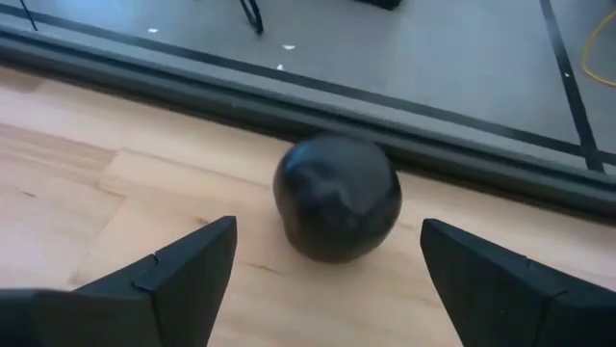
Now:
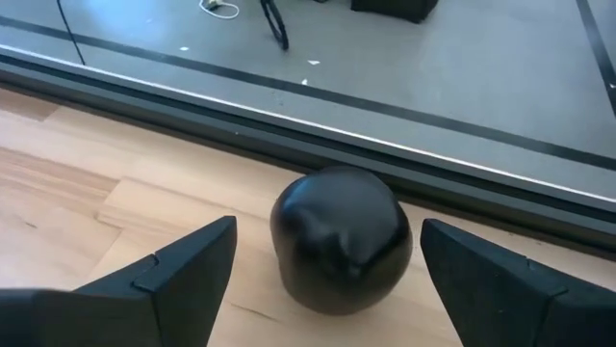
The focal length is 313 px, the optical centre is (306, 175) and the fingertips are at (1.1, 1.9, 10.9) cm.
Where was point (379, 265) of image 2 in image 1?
[375, 216]
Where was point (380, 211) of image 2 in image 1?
[375, 170]
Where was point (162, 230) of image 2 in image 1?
[164, 198]
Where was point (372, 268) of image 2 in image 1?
[369, 219]
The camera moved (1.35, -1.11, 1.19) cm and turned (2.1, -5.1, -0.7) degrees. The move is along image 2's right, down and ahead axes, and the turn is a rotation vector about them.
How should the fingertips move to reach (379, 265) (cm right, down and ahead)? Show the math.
Same point in image 1: (375, 216)
Lens distortion: small
Corrected for the turn = (375, 216) rotated by (-2.1, 5.1, 0.7) degrees = (405, 230)
Parallax in y = 230 − 265 = -35 px
Pixels from centre = 230 − 175 = 55 px
Depth = (focal length × move down − pixels from centre × move ahead) ÷ parallax = (313 × (-1.11) − 55 × 1.19) ÷ (-35) = (-347.43 − 65.45) ÷ (-35) = -412.88 ÷ (-35) = 11.8 cm
Right of the camera = (x − centre x) × depth ÷ focal length = (379 − 306) × 11.8 ÷ 313 = 2.8 cm
Down from the camera = (y − centre y) × depth ÷ focal length = (265 − 175) × 11.8 ÷ 313 = 3.4 cm
From the fingertips = (right, down, depth) − fingertips = (2.8, 3.4, 11.8) − (1.1, 1.9, 10.9) = (1.7, 1.5, 0.9) cm
If I closed now, would that point be between the fingertips? maybe
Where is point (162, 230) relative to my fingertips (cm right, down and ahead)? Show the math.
Same point in image 1: (164, 198)
Lens distortion: small
Corrected for the turn = (164, 198) rotated by (-2.1, 5.1, 0.7) degrees = (196, 207)
Parallax in x = 196 − 162 = 34 px
Pixels from centre = 196 − 306 = -110 px
Depth = (focal length × move right − pixels from centre × move ahead) ÷ parallax = (313 × 1.35 − (-110) × 1.19) ÷ 34 = (422.55 − (-130.9)) ÷ 34 = 553.45 ÷ 34 = 16.3 cm
Right of the camera = (x − centre x) × depth ÷ focal length = (162 − 306) × 16.3 ÷ 313 = -7.5 cm
Down from the camera = (y − centre y) × depth ÷ focal length = (230 − 175) × 16.3 ÷ 313 = 2.9 cm
From the fingertips = (right, down, depth) − fingertips = (-7.5, 2.9, 16.3) − (1.1, 1.9, 10.9) = (-8.6, 1.0, 5.4) cm
If I closed now, would that point be between the fingertips? no
